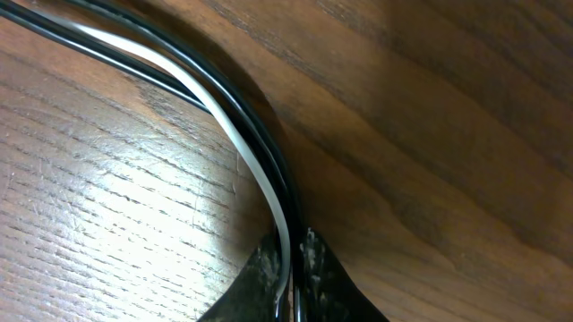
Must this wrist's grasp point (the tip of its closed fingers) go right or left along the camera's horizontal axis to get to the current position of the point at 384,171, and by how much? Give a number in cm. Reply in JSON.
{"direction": "right", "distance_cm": 3.2}

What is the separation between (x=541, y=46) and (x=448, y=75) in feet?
0.10

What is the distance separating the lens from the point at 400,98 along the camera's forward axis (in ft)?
0.29

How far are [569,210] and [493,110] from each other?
4.7 cm

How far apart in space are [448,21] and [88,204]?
0.12 meters

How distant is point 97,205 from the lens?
3.62 inches

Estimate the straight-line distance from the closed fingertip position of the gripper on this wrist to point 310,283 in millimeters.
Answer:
27

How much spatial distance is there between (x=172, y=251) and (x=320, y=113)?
0.07m

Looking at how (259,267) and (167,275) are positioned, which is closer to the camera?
(259,267)

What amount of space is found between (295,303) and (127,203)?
2.57 inches

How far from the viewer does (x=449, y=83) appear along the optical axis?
88 millimetres

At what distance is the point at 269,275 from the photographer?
0.07 metres

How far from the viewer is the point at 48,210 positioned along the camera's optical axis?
92 millimetres

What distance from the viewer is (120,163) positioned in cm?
9.0

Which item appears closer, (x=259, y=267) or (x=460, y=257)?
(x=259, y=267)

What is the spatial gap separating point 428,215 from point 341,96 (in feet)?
0.16

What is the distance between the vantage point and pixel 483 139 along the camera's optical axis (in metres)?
0.09

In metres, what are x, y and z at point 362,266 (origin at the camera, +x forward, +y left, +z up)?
(0.100, -0.027, -0.037)

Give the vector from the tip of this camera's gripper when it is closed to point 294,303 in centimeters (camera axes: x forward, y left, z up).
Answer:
(0.6, -0.4, -1.5)

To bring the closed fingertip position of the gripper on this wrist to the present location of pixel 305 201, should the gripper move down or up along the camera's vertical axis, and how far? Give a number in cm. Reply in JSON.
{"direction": "up", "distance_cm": 2.1}

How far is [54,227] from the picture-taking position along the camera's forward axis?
0.305ft

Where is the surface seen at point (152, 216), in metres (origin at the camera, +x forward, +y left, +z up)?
(0.094, 0.042, -0.018)

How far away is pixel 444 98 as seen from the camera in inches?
3.49

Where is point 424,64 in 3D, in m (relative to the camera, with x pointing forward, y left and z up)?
(0.086, -0.042, 0.028)
